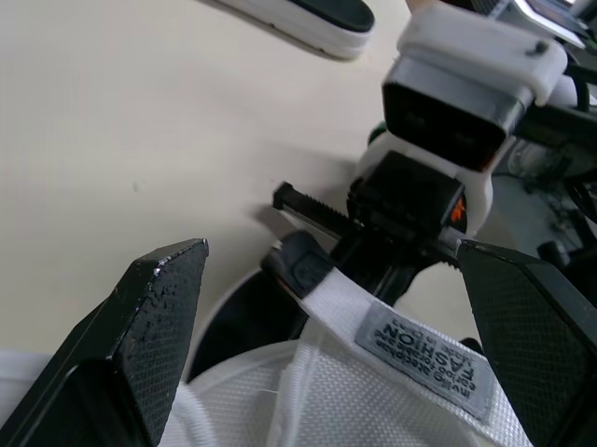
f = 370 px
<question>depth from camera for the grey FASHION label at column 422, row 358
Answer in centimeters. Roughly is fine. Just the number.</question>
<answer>11</answer>
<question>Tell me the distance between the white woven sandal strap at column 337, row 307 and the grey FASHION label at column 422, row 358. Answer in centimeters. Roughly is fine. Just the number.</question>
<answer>3</answer>
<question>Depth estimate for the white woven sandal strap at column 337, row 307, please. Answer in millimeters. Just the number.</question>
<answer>114</answer>
